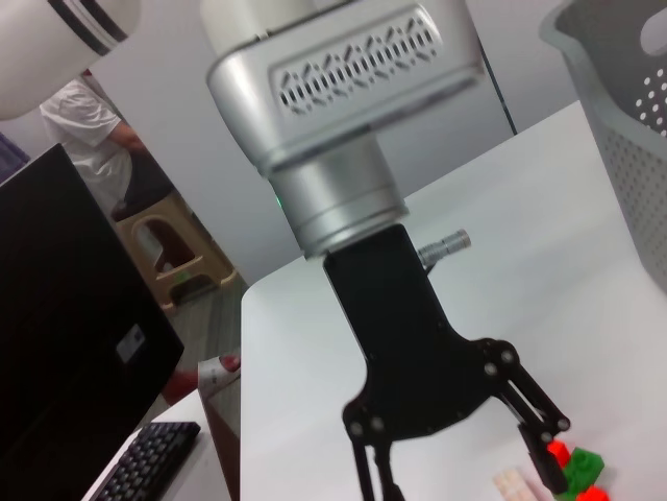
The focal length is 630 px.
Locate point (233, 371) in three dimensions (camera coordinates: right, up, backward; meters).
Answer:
(-0.338, -0.371, -2.013)

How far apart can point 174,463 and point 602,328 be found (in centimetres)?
65.6

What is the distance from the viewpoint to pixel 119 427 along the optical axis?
840mm

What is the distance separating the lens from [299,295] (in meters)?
0.683

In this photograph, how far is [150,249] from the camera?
2.666 meters

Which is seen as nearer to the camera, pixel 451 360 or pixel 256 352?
pixel 451 360

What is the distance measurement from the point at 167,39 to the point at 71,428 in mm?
471

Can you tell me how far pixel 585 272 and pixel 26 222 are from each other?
60.5 centimetres

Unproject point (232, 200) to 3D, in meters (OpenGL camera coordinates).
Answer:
(-0.130, 0.065, -0.768)

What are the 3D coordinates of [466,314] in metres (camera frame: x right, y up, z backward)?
(0.104, -0.050, -0.520)

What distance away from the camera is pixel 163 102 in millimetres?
704

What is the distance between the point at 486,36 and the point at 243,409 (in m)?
0.480

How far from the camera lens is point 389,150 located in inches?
30.18

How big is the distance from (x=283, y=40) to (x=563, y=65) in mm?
566

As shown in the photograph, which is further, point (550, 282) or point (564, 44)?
point (550, 282)

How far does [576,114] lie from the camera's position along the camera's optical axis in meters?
0.686

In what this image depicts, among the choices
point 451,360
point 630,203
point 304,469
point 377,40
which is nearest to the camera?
point 377,40

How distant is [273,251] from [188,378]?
1.390 meters

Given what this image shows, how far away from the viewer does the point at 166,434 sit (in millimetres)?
927

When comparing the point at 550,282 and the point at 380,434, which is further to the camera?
the point at 550,282

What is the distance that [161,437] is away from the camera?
36.42 inches

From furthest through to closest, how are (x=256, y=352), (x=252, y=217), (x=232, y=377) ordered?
1. (x=232, y=377)
2. (x=252, y=217)
3. (x=256, y=352)

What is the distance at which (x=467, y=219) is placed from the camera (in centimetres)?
63.1
